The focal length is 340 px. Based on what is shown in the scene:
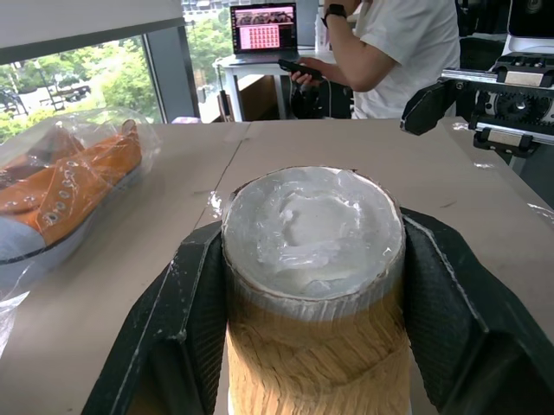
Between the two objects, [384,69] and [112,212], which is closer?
[112,212]

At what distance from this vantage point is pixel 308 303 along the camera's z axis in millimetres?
71

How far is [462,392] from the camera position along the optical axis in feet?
0.207

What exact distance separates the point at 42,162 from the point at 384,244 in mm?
431

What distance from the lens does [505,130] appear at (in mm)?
204

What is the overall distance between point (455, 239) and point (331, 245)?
0.027m

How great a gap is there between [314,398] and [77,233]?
1.115 ft

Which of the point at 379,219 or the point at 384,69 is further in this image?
the point at 384,69

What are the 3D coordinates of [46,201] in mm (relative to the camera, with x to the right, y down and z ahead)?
(-227, -6, 328)

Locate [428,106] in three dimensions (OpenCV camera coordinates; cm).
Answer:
(8.8, -5.9, 19.9)

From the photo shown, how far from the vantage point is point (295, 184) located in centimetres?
10.3

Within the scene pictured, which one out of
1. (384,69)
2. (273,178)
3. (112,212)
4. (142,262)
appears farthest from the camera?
(384,69)

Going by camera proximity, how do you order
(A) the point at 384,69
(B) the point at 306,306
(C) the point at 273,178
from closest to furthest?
(B) the point at 306,306
(C) the point at 273,178
(A) the point at 384,69

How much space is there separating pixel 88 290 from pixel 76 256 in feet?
0.201

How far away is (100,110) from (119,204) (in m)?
0.150

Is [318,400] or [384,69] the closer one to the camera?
[318,400]

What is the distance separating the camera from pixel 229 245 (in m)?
0.084

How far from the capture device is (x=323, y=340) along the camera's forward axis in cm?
7.5

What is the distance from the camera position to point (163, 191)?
1.518 ft

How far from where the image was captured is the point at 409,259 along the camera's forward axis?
3.25 inches

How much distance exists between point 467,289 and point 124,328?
0.063 meters

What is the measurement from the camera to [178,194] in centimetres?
45.3

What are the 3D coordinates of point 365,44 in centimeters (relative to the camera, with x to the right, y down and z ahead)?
(23.1, -43.4, 89.6)
